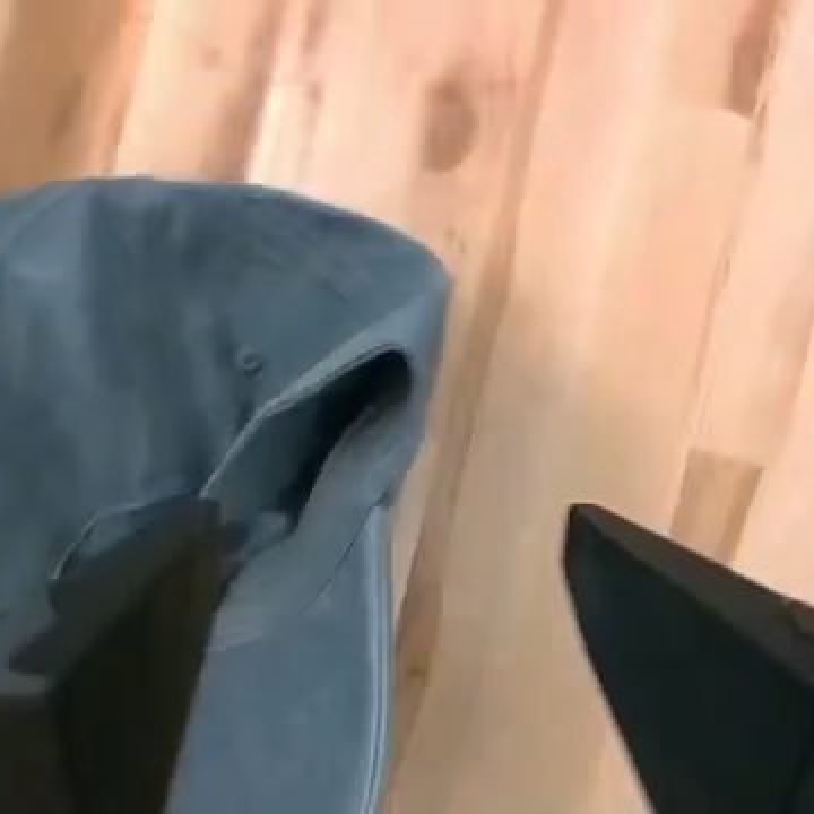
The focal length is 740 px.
Q1. what's the forward distance to the grey hat located at <136, 342> from the fingertips along the gripper's axis
A1. 0.125 metres

Q2. to reach the grey hat located at <136, 342> do the jaws go right? Write 1 for yes and 0 for no.
A2. 0

